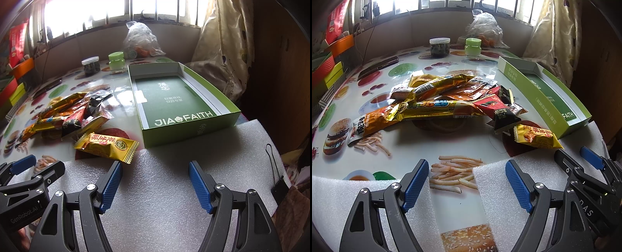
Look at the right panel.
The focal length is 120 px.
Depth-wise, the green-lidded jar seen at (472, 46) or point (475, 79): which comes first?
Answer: That would be point (475, 79).
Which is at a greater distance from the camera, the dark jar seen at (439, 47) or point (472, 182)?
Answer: The dark jar seen at (439, 47) is deeper.
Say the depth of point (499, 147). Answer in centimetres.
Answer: Close to 14.0 centimetres.
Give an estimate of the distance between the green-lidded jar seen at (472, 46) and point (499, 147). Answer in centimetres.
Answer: Straight line: 32.6 centimetres.
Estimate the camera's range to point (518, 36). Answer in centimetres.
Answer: That's 54.4 centimetres.
